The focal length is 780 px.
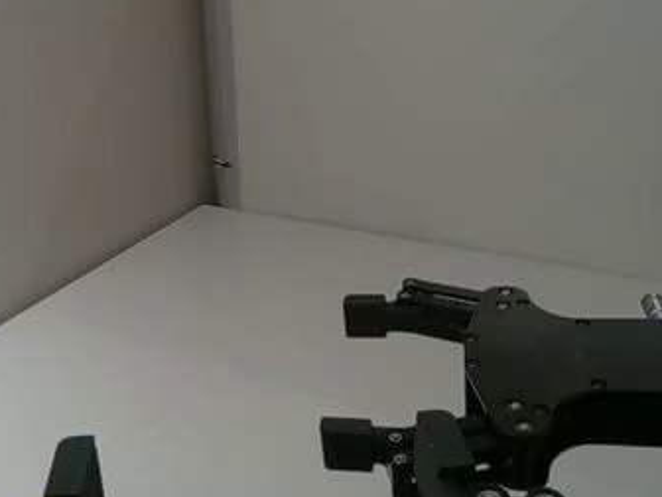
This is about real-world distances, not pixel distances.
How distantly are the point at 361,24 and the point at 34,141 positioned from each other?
1.079ft

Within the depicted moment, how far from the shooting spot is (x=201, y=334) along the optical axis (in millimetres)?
615

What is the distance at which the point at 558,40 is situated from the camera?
0.682 m

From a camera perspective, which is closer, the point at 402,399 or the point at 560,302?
the point at 402,399

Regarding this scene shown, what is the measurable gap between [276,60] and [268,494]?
0.477 metres

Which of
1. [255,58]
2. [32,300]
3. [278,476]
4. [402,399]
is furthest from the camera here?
[255,58]

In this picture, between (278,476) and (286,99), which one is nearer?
(278,476)

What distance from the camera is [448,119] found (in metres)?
0.746

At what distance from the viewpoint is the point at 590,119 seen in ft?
2.286

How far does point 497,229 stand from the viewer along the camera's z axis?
2.510 ft

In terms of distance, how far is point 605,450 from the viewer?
1.651 feet

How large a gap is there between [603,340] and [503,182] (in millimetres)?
459

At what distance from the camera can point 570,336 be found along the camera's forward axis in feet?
1.005

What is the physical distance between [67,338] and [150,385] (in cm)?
10.0

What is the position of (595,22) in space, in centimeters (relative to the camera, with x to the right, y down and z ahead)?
(21.9, -18.9, 66.5)

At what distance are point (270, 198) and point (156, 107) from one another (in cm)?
16.2

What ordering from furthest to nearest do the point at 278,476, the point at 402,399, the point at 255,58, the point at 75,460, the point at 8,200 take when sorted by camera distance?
the point at 255,58, the point at 8,200, the point at 402,399, the point at 278,476, the point at 75,460

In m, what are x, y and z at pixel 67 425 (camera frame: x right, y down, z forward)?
(-0.173, 0.116, 0.501)

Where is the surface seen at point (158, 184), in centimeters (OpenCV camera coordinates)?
(-18.2, -6.7, 80.1)

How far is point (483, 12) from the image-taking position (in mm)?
698

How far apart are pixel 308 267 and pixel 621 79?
12.38 inches

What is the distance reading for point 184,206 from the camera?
856mm

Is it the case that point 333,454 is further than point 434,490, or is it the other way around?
point 333,454
